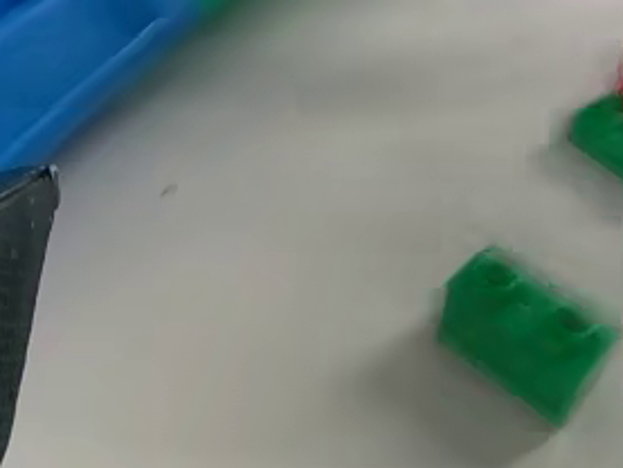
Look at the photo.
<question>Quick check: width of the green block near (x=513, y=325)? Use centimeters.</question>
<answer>About 3.3 cm across.</answer>
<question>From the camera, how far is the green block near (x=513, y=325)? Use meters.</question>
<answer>About 0.175 m.</answer>
